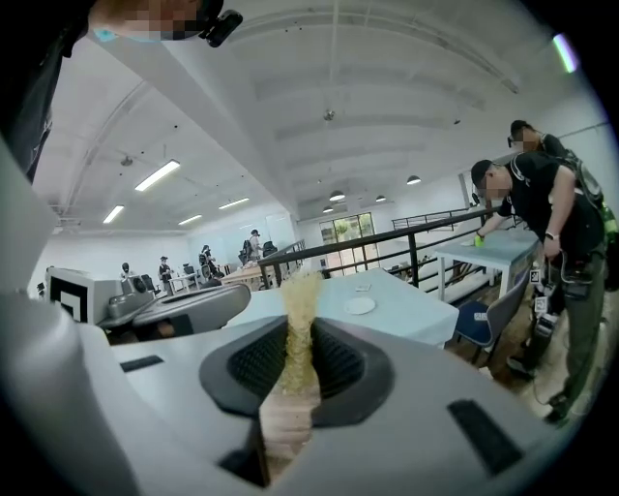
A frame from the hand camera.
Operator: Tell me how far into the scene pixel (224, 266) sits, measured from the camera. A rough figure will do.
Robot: 5.3 m
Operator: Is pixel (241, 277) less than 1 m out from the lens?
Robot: no
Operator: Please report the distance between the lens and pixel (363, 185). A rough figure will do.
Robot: 6.0 m
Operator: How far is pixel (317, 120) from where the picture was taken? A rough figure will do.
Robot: 2.7 m
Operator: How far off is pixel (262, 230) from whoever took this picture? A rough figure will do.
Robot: 5.5 m
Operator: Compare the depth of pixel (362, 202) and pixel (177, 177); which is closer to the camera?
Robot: pixel (177, 177)
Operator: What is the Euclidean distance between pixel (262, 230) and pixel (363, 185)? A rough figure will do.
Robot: 4.7 m
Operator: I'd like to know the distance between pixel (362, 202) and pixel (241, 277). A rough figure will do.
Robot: 5.9 m
